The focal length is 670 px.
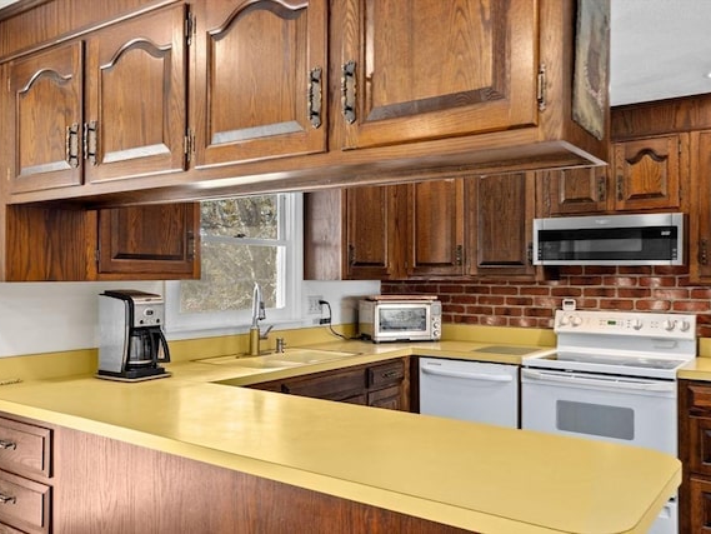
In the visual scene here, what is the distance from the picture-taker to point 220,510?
172 centimetres

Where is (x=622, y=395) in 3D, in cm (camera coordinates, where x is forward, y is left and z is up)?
(324, -128, -62)

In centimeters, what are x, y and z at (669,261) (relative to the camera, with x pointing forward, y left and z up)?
(343, -159, 3)

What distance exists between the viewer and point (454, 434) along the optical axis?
181cm

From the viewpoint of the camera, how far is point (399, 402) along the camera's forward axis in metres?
3.77

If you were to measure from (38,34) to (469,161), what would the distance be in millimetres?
1669

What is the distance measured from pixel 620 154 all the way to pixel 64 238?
279 cm

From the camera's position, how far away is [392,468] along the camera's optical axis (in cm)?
151

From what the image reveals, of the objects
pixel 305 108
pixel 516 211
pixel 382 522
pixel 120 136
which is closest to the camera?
pixel 382 522

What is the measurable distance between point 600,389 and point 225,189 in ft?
7.12

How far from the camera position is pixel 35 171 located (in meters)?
2.39

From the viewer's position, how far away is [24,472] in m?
2.26

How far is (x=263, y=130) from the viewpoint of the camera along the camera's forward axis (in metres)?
1.79

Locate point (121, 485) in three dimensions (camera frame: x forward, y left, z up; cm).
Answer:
(195, 69, -64)

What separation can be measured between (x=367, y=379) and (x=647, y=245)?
62.9 inches

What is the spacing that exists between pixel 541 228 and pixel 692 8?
1.60 m

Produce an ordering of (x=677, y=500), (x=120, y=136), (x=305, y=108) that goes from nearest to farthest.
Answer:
(x=305, y=108)
(x=120, y=136)
(x=677, y=500)

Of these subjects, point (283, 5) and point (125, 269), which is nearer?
point (283, 5)

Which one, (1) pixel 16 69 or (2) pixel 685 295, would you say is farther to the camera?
(2) pixel 685 295

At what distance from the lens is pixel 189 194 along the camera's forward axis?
7.38 feet

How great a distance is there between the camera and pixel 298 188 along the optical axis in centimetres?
199

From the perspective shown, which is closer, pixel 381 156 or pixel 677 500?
pixel 381 156

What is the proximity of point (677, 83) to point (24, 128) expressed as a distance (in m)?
2.89
